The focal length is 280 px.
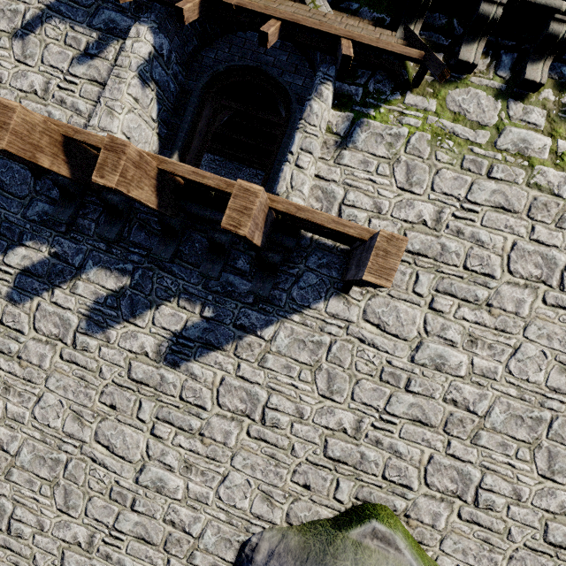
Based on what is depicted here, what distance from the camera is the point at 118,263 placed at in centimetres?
488

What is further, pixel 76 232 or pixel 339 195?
pixel 76 232

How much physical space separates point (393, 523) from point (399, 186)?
5163 millimetres

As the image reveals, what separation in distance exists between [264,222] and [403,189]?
2477 mm

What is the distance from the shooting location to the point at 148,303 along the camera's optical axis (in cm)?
483

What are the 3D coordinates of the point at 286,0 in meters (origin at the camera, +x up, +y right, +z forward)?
(4.57, 0.05, 4.58)

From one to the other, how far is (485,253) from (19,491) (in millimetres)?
8867

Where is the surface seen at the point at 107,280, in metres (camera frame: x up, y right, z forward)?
(0.04, -3.03, 4.89)

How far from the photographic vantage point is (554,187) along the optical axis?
433 cm

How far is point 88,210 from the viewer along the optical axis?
194 inches

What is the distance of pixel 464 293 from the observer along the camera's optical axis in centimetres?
443

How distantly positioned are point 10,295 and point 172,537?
505 cm

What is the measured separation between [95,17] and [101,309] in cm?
509

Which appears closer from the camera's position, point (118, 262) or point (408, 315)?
point (408, 315)

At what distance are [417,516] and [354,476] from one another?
44.9 inches

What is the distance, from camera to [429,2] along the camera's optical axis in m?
4.18

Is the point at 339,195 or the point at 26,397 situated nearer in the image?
the point at 339,195

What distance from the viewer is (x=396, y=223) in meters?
4.51

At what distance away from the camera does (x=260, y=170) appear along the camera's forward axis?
1838 cm

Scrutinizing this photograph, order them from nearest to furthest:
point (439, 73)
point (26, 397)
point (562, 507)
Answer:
point (439, 73) < point (562, 507) < point (26, 397)

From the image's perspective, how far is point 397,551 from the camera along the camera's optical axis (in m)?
4.11

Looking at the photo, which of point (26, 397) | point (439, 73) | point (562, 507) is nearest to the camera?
point (439, 73)

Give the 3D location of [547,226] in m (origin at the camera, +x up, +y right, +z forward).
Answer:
(0.86, 4.06, 4.34)
